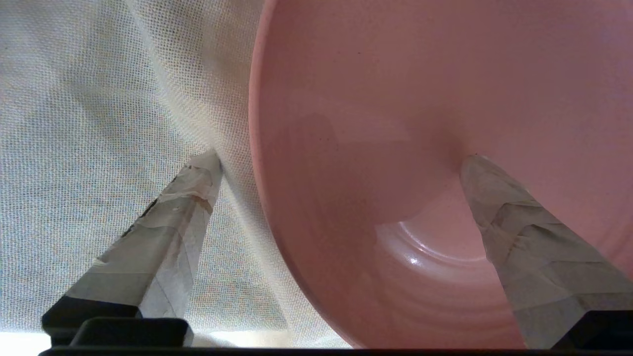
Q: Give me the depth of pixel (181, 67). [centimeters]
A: 10.7 cm
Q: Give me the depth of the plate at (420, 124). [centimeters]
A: 13.4 cm
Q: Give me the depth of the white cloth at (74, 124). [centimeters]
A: 10.8 cm
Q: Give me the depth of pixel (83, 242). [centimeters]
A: 11.8 cm
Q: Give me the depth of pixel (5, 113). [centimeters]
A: 10.1 cm
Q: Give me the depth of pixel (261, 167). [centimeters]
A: 10.5 cm
